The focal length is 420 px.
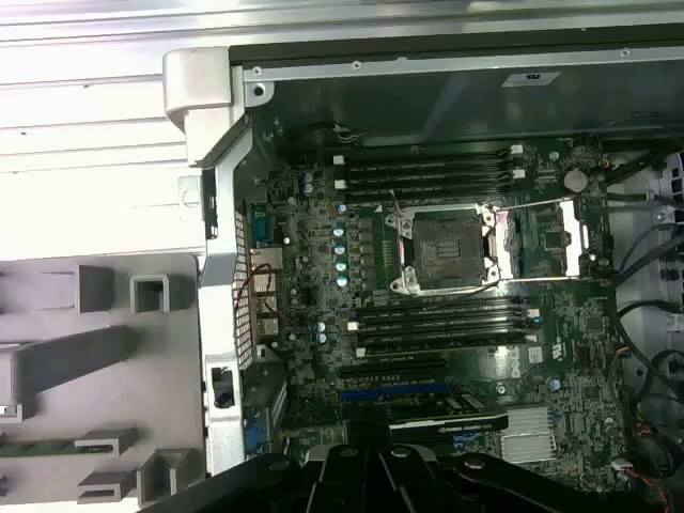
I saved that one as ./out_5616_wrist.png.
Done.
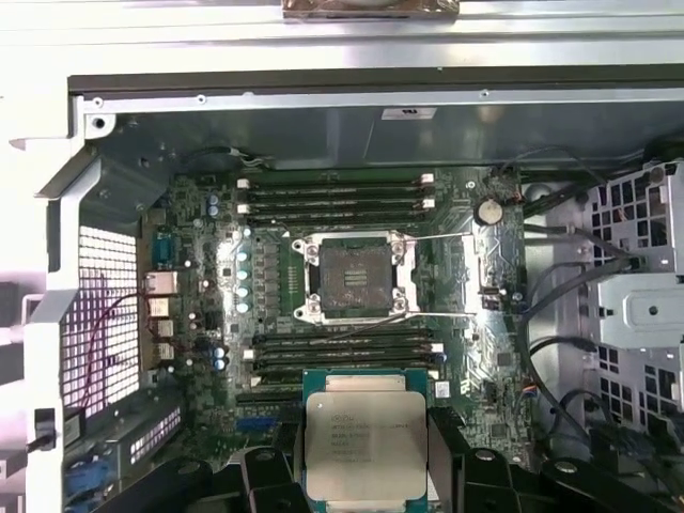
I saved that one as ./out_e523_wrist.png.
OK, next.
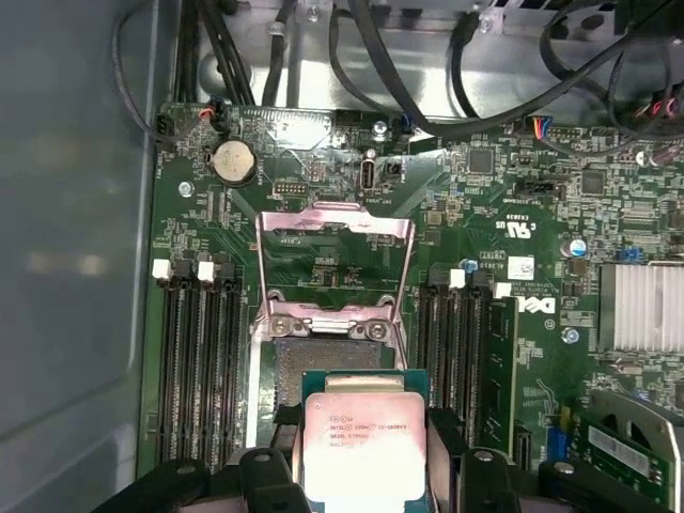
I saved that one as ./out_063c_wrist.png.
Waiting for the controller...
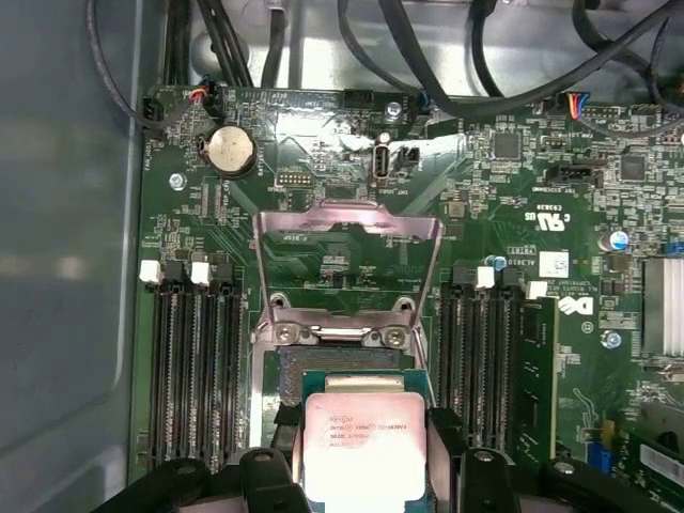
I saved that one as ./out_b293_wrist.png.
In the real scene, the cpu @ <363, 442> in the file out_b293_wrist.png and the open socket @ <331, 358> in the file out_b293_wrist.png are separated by 0.044 m, point to point.
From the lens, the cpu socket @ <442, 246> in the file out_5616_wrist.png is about 0.358 m away.
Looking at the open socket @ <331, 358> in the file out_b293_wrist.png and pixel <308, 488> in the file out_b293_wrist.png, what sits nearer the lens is pixel <308, 488> in the file out_b293_wrist.png.
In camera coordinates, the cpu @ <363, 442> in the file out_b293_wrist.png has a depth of 0.142 m.
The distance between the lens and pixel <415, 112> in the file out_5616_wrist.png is 0.290 m.
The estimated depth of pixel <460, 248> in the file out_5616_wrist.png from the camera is 0.357 m.
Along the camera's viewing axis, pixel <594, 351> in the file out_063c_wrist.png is 0.212 m out.
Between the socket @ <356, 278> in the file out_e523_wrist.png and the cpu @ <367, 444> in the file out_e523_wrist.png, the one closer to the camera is the cpu.
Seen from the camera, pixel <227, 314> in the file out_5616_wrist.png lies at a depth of 0.204 m.
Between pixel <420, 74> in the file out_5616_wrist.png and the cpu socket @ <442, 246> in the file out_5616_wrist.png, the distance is 0.170 m.
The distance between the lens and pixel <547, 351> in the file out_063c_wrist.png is 0.212 m.
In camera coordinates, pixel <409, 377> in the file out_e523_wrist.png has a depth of 0.155 m.
